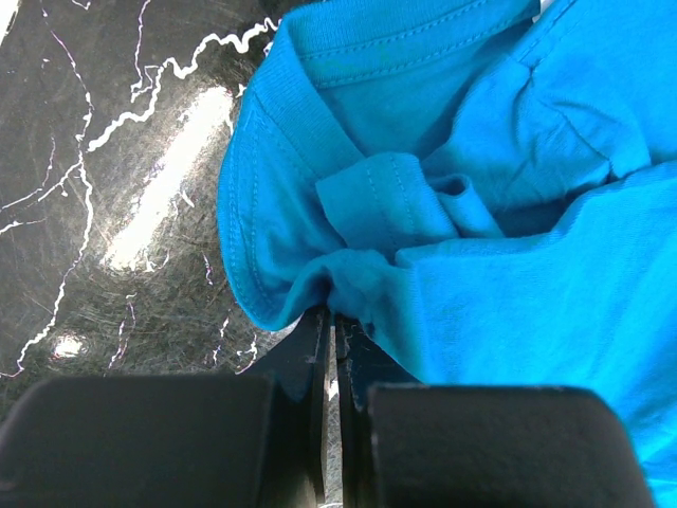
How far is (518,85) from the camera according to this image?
0.120 metres

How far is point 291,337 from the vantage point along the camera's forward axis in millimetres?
105

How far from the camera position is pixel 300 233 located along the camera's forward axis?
5.02 inches

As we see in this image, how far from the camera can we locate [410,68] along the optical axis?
116 millimetres

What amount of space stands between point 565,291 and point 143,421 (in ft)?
0.481

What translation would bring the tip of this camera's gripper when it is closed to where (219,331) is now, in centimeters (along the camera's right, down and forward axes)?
(-4.3, 0.8, 0.4)

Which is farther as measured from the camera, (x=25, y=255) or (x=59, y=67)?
(x=25, y=255)

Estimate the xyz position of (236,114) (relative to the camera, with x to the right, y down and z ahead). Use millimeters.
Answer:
(-30, -42, 120)

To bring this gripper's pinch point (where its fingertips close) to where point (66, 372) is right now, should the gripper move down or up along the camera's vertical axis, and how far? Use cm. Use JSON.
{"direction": "down", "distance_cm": 2.4}

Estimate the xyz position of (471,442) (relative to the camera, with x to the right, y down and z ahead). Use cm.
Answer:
(1.0, 1.4, 3.1)

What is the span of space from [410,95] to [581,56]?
0.051 metres

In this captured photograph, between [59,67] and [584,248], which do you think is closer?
[59,67]

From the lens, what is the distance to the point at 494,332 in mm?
145

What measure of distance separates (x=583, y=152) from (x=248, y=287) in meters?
0.113

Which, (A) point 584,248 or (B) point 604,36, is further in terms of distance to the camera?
(A) point 584,248

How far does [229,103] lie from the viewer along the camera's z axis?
0.390 ft

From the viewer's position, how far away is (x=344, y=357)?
92mm

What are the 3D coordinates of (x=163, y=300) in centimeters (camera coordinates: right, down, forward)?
(-6.3, 1.5, 14.5)

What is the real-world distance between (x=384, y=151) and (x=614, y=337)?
0.116m

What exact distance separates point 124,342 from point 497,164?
0.473 feet

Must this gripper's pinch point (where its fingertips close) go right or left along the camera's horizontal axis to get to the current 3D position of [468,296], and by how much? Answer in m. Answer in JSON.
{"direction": "right", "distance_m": 0.044}

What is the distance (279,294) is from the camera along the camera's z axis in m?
0.132

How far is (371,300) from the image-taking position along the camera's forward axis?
0.129 m

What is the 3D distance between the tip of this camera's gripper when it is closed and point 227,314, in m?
0.039

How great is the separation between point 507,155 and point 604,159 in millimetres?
31
